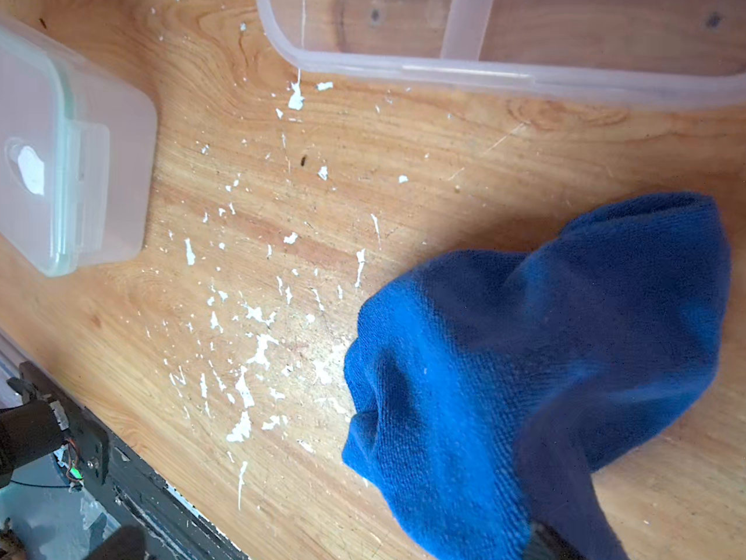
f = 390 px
Please indicate whether the gripper jaws are to the right or left of the blue cloth at x=521, y=365 in the image.
Answer: Left
Taking the lid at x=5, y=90 as the fixed target, in which direction, right or left, must the blue cloth at x=521, y=365 travel within the frame?
Answer: Left
Relative to the camera, is the blue cloth at x=521, y=365 closer or farther than the lid?
Answer: Closer
To reach the lid, which vertical direction in the picture must the blue cloth at x=521, y=365 travel?
Answer: Up
